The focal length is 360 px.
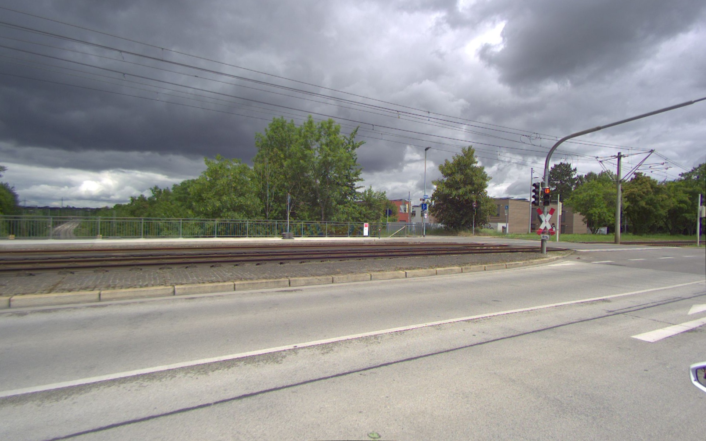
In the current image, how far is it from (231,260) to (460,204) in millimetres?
36451

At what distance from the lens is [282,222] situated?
30.8 metres

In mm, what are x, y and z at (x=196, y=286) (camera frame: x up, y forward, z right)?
(-1257, 7422, -3260)

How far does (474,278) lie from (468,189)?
32.0m

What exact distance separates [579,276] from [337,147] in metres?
22.7

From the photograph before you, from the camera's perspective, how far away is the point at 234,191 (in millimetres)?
28111

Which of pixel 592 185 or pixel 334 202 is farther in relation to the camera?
pixel 592 185

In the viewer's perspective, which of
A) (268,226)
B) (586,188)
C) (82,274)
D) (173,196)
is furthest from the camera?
(173,196)

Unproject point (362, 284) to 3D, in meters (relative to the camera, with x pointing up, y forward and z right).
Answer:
(-1.39, 8.57, 0.15)

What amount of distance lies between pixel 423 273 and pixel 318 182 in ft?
82.5

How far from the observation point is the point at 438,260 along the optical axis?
1224cm

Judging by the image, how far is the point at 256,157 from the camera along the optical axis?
117ft

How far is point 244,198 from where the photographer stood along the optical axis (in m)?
26.6

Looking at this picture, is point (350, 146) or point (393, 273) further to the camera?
point (350, 146)

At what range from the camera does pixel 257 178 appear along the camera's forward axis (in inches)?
1241

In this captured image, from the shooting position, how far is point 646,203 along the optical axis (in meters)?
48.0

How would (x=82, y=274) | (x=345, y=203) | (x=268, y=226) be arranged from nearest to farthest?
(x=82, y=274), (x=268, y=226), (x=345, y=203)

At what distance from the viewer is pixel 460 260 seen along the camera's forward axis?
40.5 feet

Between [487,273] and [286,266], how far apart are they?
591 cm

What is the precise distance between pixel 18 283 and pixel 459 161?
38322 mm

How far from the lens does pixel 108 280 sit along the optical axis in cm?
744

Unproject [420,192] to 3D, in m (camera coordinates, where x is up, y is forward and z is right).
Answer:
(2.82, 34.48, 6.19)

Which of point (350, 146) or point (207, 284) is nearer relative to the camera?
point (207, 284)
